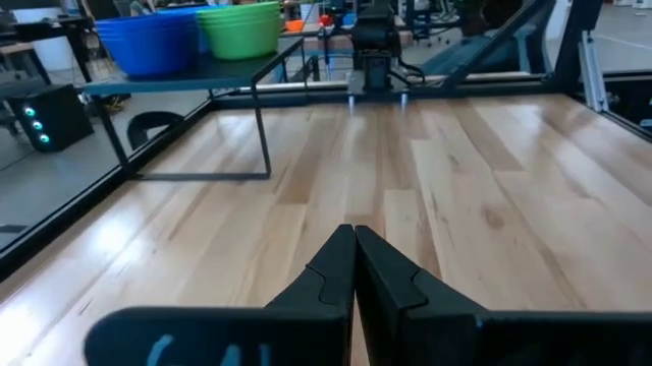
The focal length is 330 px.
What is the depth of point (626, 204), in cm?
34.0
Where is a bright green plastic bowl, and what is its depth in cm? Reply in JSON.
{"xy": [240, 41], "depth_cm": 44.2}
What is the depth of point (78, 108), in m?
2.747
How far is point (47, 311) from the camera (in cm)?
27.9
